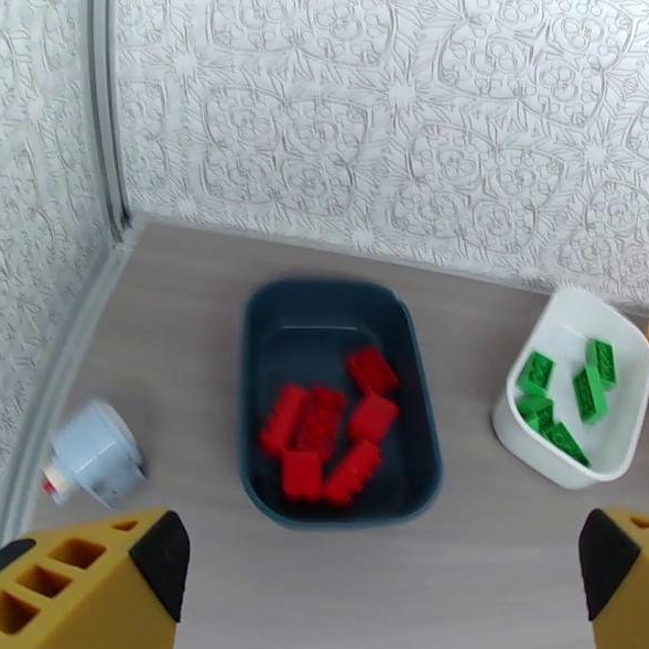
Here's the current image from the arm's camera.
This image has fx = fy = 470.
I'd like the real length of the small red studded plastic brick at (371, 370), please. A rough figure will do. Write numbers in words. five centimetres
Estimate the distance from the camera to the small red studded plastic brick at (371, 370). A rough figure will do. Write numbers in words. forty-seven centimetres
will need to grip the small red studded plastic brick at (371, 370), how wide is it
A rough figure will do. Write numbers in words. four centimetres
What's the depth of the green brick at (601, 357) in this frame? A rough figure will do. Write numbers in words. fifty-five centimetres
